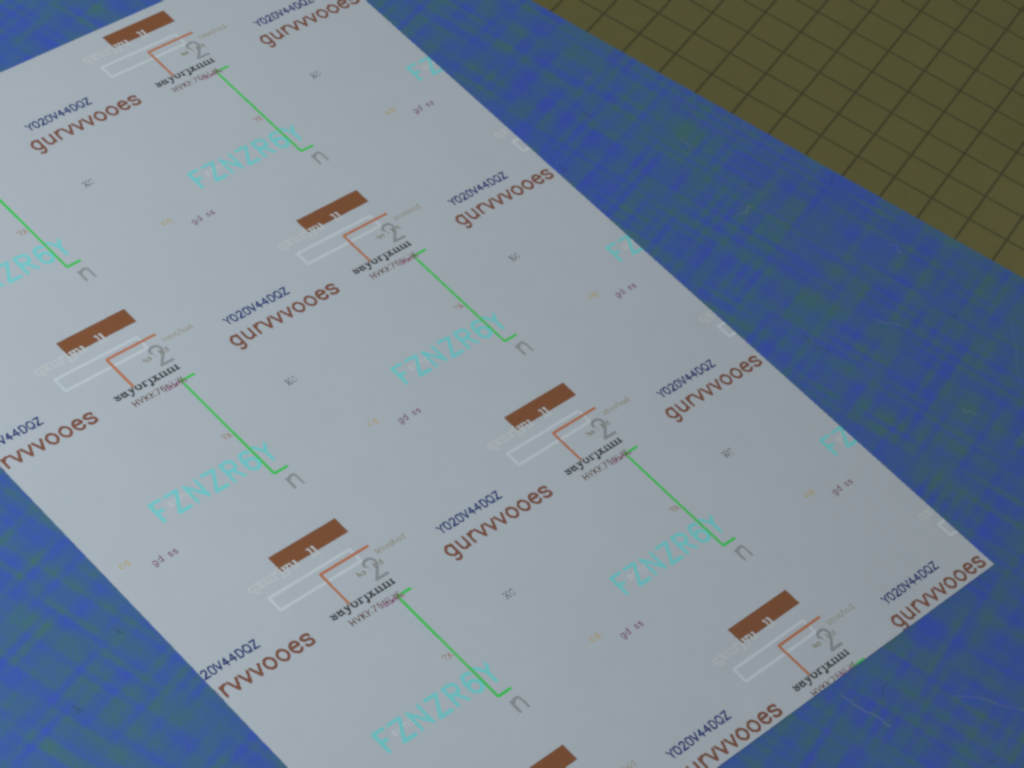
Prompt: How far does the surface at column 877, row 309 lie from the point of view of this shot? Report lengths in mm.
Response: Maybe 922 mm.

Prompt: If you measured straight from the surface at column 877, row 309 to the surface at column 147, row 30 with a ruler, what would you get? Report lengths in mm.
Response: Looks like 234 mm.

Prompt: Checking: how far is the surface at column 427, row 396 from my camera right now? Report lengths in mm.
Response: Approximately 856 mm.

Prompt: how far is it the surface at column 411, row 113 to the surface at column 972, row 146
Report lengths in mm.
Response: Looks like 1355 mm.

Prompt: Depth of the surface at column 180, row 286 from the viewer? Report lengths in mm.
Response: Approximately 862 mm.

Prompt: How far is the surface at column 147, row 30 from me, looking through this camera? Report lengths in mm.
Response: It's 928 mm away.

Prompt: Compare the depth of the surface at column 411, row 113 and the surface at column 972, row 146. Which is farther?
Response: I think the surface at column 972, row 146.

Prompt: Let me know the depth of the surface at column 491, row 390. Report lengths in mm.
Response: I'd say 863 mm.

